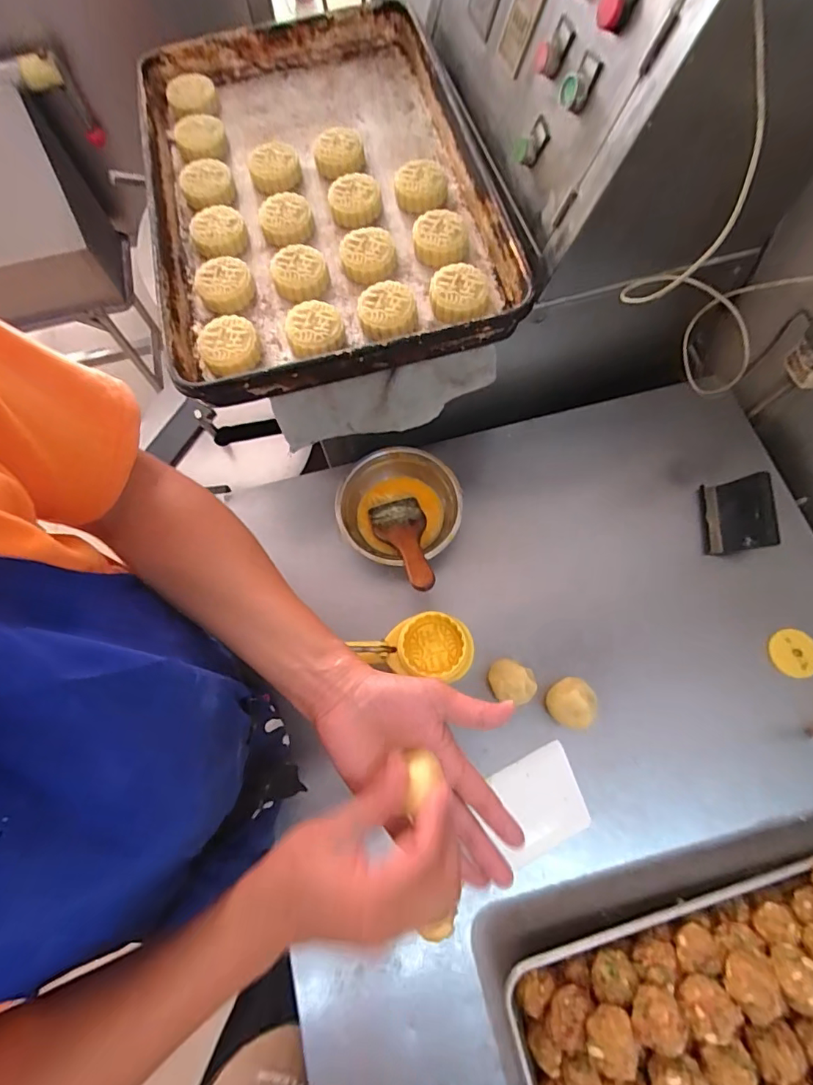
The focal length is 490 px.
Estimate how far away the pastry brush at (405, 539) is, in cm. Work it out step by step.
Edge pixels: (393, 500), (420, 591)
Real size parallel to the image plane ≈ 12.5 cm
Apparent size = √((420 − 393)² + (591 − 500)²) = 95 px
Depth = focal length × real size ÷ apparent size = 490 × 12.5 ÷ 95 = 64.5 cm
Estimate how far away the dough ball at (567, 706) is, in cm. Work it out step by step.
Edge pixels: (572, 676), (572, 729)
Real size parallel to the image plane ≈ 6.4 cm
Apparent size = 729 − 676 = 53 px
Depth = focal length × real size ÷ apparent size = 490 × 6.4 ÷ 53 = 59.2 cm
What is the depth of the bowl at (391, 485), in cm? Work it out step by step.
Edge pixels: (334, 507), (462, 507)
Real size parallel to the image plane ≈ 17.7 cm
Apparent size = 462 − 334 = 128 px
Depth = focal length × real size ÷ apparent size = 490 × 17.7 ÷ 128 = 67.8 cm
